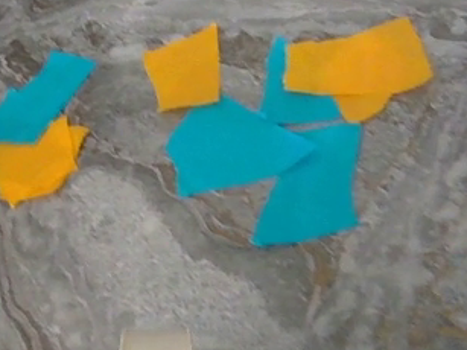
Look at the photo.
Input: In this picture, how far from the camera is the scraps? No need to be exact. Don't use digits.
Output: thirty-seven centimetres
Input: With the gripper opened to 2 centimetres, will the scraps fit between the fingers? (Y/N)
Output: N
